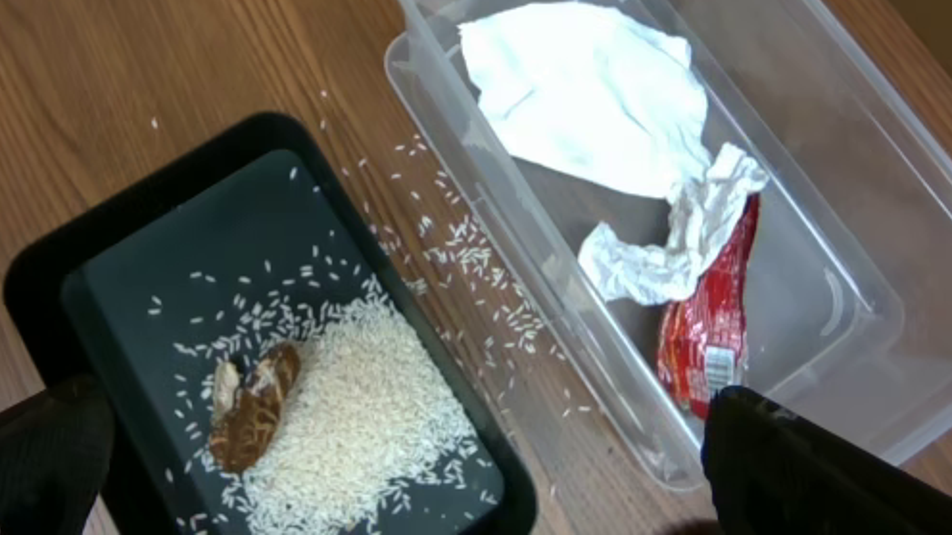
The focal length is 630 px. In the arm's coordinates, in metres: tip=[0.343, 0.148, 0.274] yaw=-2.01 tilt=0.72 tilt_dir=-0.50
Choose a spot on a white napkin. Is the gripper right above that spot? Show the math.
White napkin: at (594, 96)
Going straight down, the gripper lands at: (381, 372)
Gap right in the image ~ 0.128 m
Gap up in the image ~ 0.167 m
Image right, in the arm's axes = (cos(yaw), sin(yaw)) = (cos(-2.01), sin(-2.01)) = (-0.425, -0.905)
Image up, in the arm's axes = (-sin(yaw), cos(yaw)) = (0.905, -0.425)
Move = gap right * image right + gap up * image up = 0.128 * (-0.425, -0.905) + 0.167 * (0.905, -0.425) = (0.097, -0.187) m
New position = tip + move = (0.343, 0.148) + (0.097, -0.187) = (0.440, -0.039) m
Length of the move = sqrt(0.097**2 + (-0.187)**2) = 0.211 m
Lined up (within 0.02 m)? 0.211 >= 0.02, so no
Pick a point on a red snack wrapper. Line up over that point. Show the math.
Red snack wrapper: at (701, 353)
Going straight down, the gripper lands at: (381, 372)
Gap right in the image ~ 0.176 m
Gap up in the image ~ 0.012 m
Image right, in the arm's axes = (cos(yaw), sin(yaw)) = (cos(-2.01), sin(-2.01)) = (-0.425, -0.905)
Image up, in the arm's axes = (-sin(yaw), cos(yaw)) = (0.905, -0.425)
Move = gap right * image right + gap up * image up = 0.176 * (-0.425, -0.905) + 0.012 * (0.905, -0.425) = (-0.064, -0.164) m
New position = tip + move = (0.343, 0.148) + (-0.064, -0.164) = (0.279, -0.016) m
Length of the move = sqrt((-0.064)**2 + (-0.164)**2) = 0.176 m
Lined up before moving (within 0.02 m)? 0.176 >= 0.02, so no
